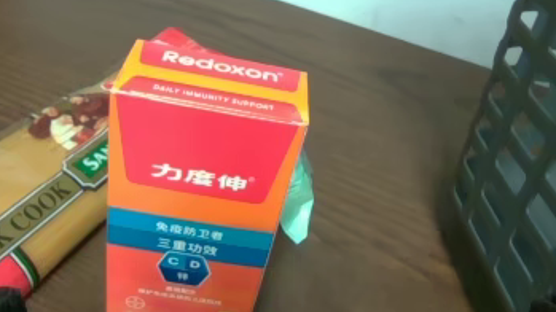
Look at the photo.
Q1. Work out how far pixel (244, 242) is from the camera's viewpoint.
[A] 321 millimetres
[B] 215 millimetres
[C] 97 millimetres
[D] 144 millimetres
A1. [B]

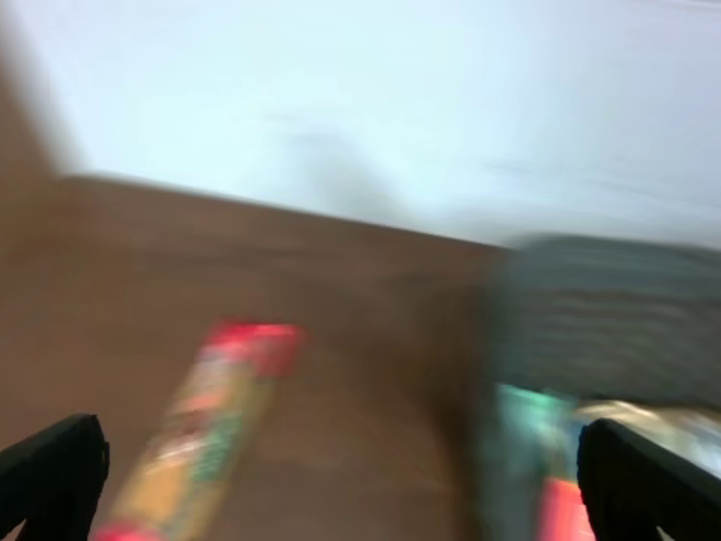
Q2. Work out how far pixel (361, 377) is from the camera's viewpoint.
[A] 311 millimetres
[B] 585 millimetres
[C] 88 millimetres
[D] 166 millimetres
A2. [B]

